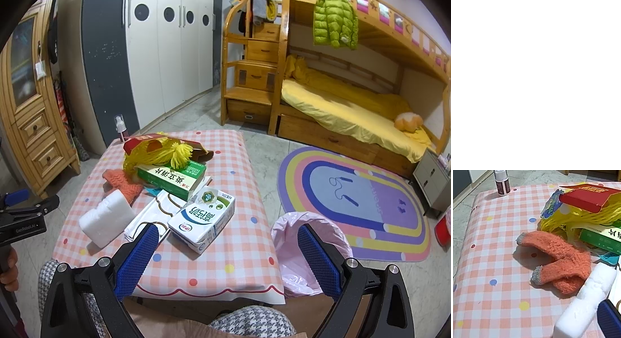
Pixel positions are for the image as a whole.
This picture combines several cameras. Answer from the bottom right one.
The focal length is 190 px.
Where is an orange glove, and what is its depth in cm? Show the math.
Location: (558, 263)
Edge pixels: (543, 285), (560, 237)
Apparent size = √((560 - 543)² + (285 - 237)²) = 51 px
Actual size ≈ 8.1 cm
Distance from the camera = focal length · actual size / apparent size = 190 · 8.1 / 51 = 30.2 cm
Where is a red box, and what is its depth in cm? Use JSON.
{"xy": [588, 197], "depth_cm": 25.7}
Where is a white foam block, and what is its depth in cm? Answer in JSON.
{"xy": [585, 306], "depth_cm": 18.7}
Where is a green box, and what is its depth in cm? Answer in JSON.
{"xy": [619, 242], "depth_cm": 28.3}
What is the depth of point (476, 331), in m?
0.250
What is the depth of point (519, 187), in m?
0.495
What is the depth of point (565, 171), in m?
1.405
